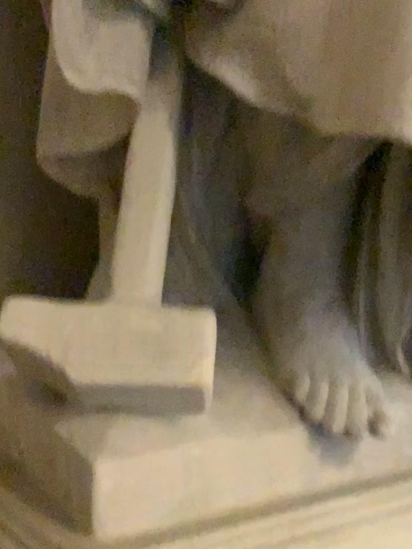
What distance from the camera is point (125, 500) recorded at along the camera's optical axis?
1.24 metres

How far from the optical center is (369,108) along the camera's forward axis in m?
1.13

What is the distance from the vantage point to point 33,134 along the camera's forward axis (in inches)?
84.8

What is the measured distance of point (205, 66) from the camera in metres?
1.45

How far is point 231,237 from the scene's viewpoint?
1.72 m

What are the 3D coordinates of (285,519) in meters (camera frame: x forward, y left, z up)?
(1.34, -0.13, -0.41)

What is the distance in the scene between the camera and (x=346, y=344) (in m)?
1.51

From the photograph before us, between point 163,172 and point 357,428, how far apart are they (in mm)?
558

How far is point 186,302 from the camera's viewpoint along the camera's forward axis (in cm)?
162

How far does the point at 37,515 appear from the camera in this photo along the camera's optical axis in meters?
1.35

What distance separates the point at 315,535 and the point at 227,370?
335 mm

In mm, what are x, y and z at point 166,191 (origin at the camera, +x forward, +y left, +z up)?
(1452, 68, 144)

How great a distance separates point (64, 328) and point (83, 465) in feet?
0.70

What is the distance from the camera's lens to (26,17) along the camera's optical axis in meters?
2.18

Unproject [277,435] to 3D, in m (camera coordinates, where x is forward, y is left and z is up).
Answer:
(1.40, -0.12, -0.28)
